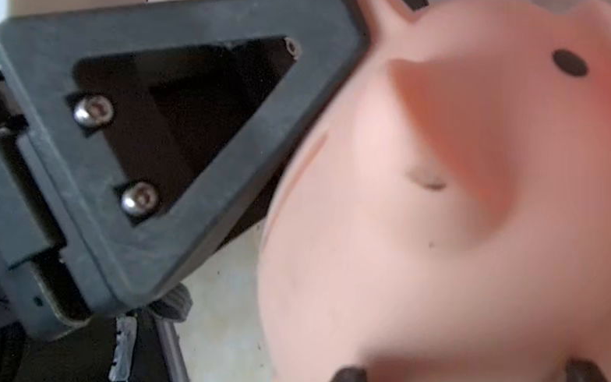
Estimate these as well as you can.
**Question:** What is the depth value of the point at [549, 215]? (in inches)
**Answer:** 3.5 inches

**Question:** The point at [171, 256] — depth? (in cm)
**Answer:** 13.6 centimetres

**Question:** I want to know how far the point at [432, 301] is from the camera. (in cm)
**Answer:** 9.5 centimetres

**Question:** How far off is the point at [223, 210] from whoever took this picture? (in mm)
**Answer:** 132 millimetres

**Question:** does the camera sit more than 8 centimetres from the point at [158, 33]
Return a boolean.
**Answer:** true

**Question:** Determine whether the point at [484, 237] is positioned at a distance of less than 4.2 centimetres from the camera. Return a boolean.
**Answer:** false

